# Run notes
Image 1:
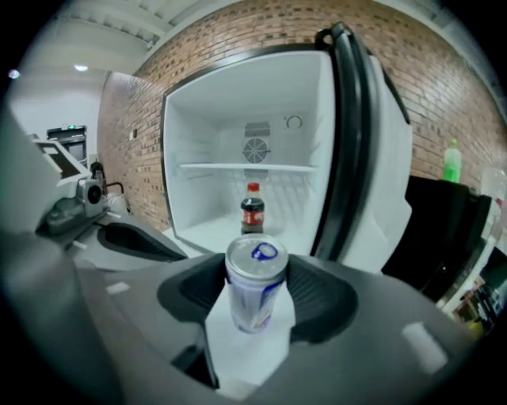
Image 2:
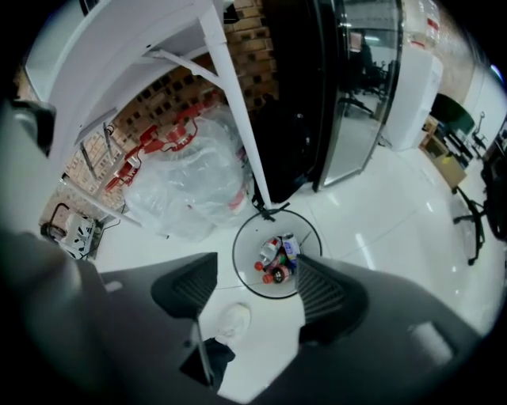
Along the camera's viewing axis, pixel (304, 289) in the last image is 7 cm out.
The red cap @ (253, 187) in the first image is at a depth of 27 cm.
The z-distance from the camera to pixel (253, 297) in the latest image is 43 cm.
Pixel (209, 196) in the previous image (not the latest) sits 45 cm from the camera.
